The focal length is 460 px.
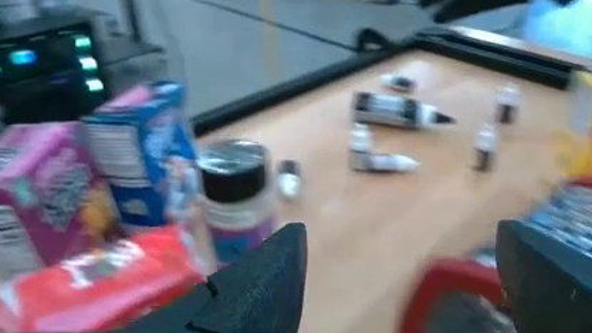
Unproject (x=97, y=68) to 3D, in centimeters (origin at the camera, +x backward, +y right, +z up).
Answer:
(-251.2, -101.7, 50.9)

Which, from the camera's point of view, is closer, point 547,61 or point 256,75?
point 547,61

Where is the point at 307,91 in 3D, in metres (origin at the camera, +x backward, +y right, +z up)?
(-0.638, 0.017, 0.104)

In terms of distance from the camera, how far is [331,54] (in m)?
3.243

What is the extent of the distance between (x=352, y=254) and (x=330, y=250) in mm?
19

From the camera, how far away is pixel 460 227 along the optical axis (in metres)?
0.387

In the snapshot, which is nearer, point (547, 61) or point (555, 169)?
point (555, 169)

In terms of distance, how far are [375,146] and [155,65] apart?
2861 millimetres

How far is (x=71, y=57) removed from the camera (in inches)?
95.15

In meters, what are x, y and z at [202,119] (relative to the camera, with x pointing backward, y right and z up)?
(-0.546, -0.106, 0.054)

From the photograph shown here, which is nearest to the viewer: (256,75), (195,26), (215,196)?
(215,196)

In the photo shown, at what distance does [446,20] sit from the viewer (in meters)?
0.379

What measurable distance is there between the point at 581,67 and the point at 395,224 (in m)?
0.469

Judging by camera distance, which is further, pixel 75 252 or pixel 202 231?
pixel 202 231

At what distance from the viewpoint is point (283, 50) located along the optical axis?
3353mm

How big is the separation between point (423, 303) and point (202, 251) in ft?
0.703

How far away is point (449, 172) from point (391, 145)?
78 millimetres

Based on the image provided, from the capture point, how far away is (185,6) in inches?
170.74

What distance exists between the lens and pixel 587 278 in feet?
0.226

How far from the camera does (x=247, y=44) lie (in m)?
3.453

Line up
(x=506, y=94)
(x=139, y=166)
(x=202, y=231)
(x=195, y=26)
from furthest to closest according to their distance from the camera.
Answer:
(x=195, y=26)
(x=506, y=94)
(x=202, y=231)
(x=139, y=166)

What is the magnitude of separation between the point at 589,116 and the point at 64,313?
387 mm

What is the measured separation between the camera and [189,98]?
2680 millimetres
